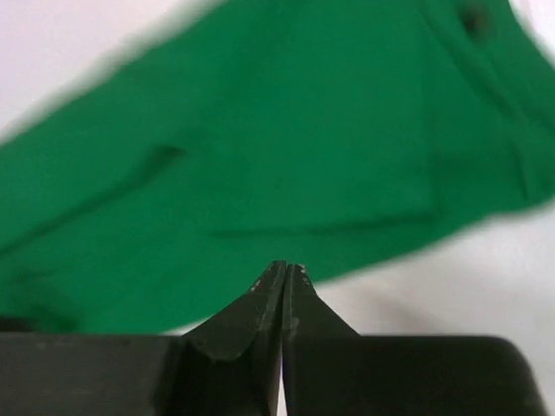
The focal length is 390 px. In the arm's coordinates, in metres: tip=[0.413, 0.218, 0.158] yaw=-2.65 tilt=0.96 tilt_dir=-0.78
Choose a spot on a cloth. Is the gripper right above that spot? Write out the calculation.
Cloth: pixel (324, 129)
Spot straight below the gripper: (365, 257)
Error right in the image ≈ -0.029 m
Error up in the image ≈ 0.092 m
Image right, in the arm's axes = (cos(yaw), sin(yaw)) = (cos(-2.65), sin(-2.65)) = (-0.882, -0.472)
Image up, in the arm's axes = (-sin(yaw), cos(yaw)) = (0.472, -0.882)
Move = error right · image right + error up · image up = -0.029 · (-0.882, -0.472) + 0.092 · (0.472, -0.882) = (0.069, -0.067) m
Goal = tip + move = (0.413, 0.218) + (0.069, -0.067) = (0.482, 0.151) m
Distance to move = √(0.069² + (-0.067)²) = 0.096 m
Lined up (within 0.02 m)? 0.096 ≥ 0.02, so no
